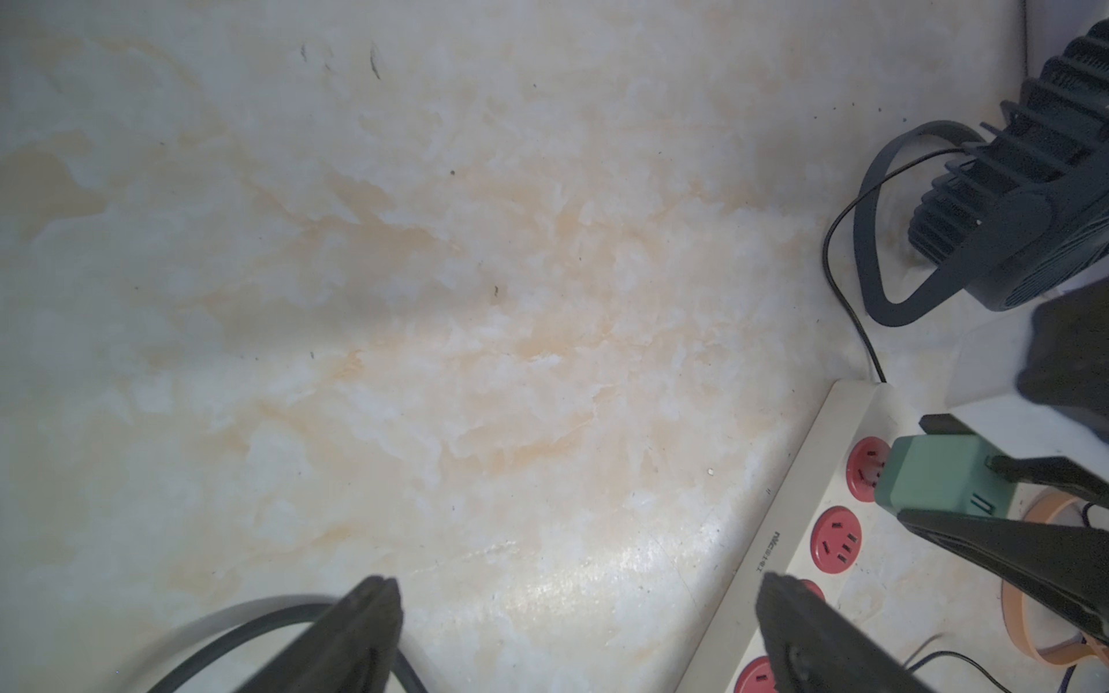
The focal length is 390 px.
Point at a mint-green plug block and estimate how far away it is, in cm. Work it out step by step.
Location: (937, 474)
Edge pixels: (945, 510), (946, 435)
Apparent size = sqrt((946 - 945)**2 + (510 - 435)**2) = 75 px
True size ~ 3.3 cm
Distance from the camera = focal length * true size / apparent size = 390 * 3.3 / 75 = 17.2 cm
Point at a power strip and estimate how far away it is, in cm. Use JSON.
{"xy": [810, 537], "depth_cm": 22.0}
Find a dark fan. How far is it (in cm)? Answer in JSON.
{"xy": [1011, 220], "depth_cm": 18.1}
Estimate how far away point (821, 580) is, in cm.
22.1
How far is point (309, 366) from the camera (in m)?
0.17
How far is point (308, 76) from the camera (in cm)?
16.8
